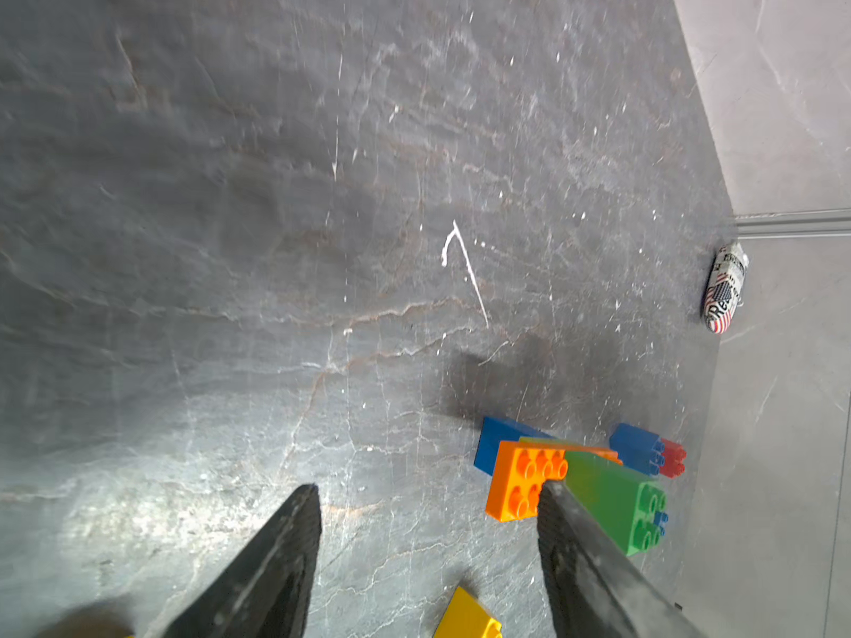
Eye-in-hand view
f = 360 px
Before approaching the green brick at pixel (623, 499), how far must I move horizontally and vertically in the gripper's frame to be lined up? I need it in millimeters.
right 95, down 69

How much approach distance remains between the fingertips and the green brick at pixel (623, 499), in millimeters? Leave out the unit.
52

